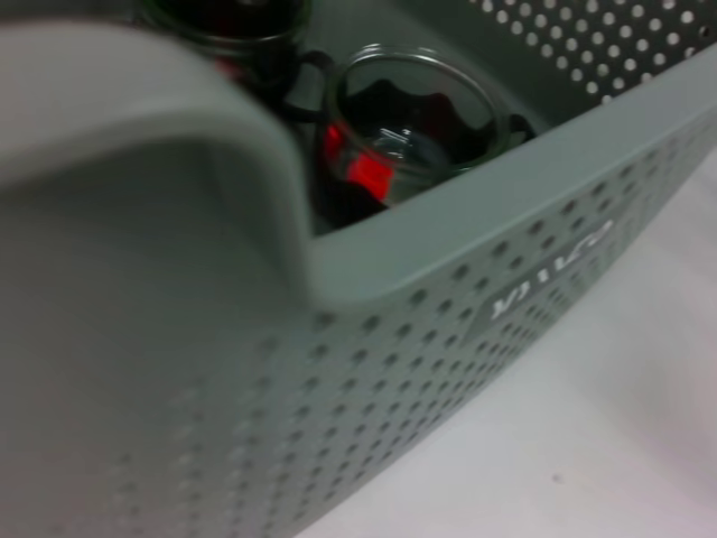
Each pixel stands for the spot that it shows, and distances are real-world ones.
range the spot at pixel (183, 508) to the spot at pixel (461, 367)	3 in.
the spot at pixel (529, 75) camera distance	14 in.
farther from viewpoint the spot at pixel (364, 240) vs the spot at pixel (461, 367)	The spot at pixel (461, 367).
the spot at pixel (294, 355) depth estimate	4 in.
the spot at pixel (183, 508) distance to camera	5 in.
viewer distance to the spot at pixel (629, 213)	7 in.
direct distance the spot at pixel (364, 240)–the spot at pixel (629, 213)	5 in.
